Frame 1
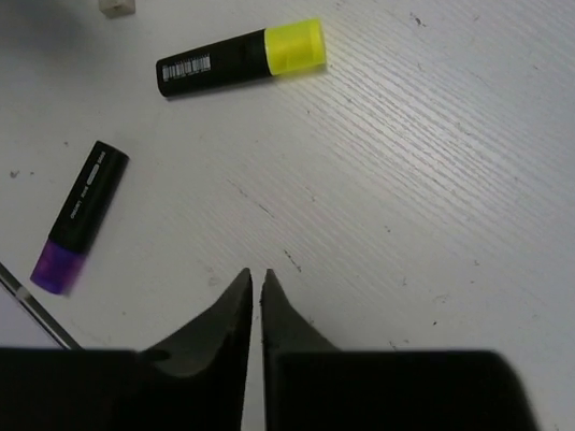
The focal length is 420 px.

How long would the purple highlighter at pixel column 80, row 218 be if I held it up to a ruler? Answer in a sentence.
The actual length of the purple highlighter at pixel column 80, row 218 is close to 105 mm.

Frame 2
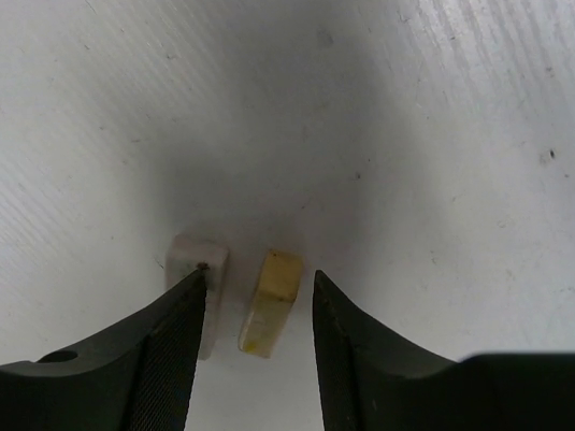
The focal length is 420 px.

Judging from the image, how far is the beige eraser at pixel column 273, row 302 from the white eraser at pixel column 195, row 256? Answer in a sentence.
The white eraser at pixel column 195, row 256 lies at a distance from the beige eraser at pixel column 273, row 302 of about 33 mm.

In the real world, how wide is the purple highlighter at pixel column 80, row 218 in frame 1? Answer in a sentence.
The width across the purple highlighter at pixel column 80, row 218 in frame 1 works out to 26 mm.

